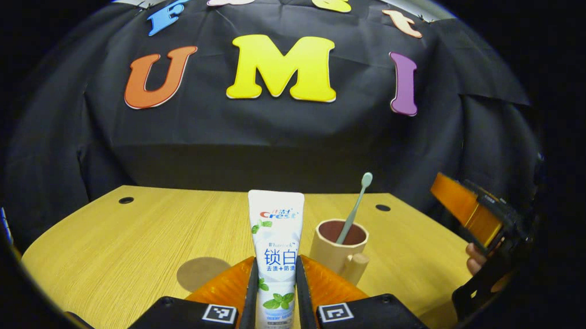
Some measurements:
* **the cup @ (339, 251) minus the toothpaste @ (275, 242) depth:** 3 inches
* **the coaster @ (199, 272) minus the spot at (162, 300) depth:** 7 inches
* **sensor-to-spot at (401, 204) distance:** 24 inches
